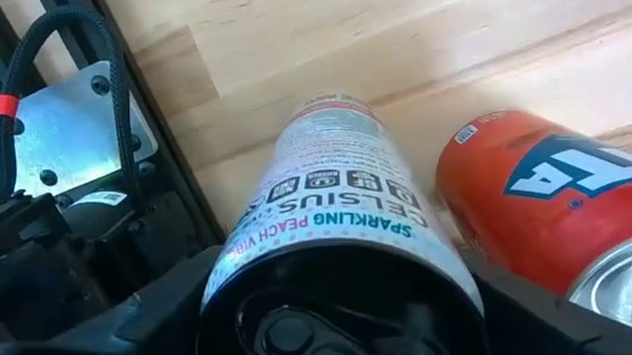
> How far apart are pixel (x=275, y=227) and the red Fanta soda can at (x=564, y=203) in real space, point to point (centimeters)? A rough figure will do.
~9 cm
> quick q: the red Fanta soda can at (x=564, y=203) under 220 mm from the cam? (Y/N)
Y
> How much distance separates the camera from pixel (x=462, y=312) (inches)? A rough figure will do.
The camera is 3 in from pixel (x=462, y=312).
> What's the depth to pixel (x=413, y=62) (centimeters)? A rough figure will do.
It's 20 cm away.
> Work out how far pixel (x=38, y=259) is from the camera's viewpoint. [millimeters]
102 mm or so.
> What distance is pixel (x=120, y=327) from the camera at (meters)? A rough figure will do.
About 0.06 m.
